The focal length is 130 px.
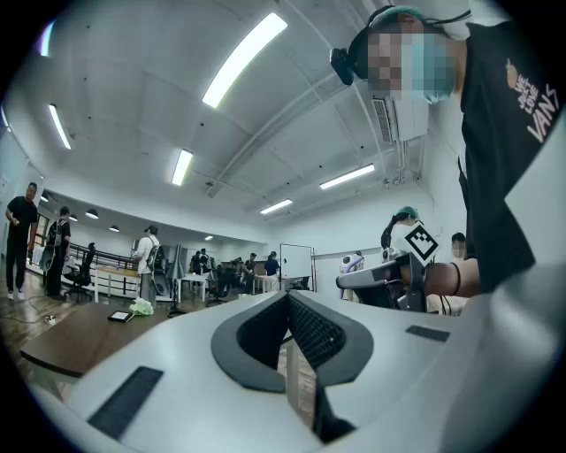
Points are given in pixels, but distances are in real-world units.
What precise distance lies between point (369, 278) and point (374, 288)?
0.033 metres

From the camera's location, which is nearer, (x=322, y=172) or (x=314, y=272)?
(x=322, y=172)

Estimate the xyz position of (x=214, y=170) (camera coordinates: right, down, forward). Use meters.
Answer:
(-1.913, -1.526, 3.256)

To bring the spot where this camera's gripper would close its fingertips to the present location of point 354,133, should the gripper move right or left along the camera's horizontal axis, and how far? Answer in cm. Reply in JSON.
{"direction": "right", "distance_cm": 136.7}

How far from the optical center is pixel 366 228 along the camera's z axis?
11.262 feet

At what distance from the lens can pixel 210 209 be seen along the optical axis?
4.129 m

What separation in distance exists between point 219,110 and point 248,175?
1.825 meters

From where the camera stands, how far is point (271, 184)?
3.839m

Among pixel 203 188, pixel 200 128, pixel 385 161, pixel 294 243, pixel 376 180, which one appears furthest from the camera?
pixel 294 243

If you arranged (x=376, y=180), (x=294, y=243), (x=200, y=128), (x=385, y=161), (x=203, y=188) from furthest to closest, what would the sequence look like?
1. (x=294, y=243)
2. (x=203, y=188)
3. (x=376, y=180)
4. (x=385, y=161)
5. (x=200, y=128)

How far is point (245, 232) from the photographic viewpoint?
194.78 inches

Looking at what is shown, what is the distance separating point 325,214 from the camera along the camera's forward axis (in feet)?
14.178

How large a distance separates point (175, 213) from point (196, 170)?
1.437 meters

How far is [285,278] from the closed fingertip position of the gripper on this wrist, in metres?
3.281

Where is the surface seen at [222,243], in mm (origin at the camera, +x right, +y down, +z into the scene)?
(-3010, 862, 6109)

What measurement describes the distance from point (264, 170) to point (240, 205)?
2166mm

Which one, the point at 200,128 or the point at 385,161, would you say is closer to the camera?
the point at 200,128

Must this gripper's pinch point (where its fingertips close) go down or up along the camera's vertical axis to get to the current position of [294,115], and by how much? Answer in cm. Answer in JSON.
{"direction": "up", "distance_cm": 199.8}

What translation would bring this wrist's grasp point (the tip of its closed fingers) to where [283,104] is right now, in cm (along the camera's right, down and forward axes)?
(-2.6, -211.1, 169.5)

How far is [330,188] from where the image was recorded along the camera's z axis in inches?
147.38

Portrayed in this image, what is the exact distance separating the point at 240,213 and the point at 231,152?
2560 mm

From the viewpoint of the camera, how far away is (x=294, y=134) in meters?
2.293

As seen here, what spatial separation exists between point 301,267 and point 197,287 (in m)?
3.751

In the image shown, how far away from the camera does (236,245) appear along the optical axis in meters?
6.143

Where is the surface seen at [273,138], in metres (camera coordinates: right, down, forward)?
(-0.210, -1.711, 2.329)

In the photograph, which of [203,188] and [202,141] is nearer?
[202,141]

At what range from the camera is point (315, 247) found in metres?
4.316
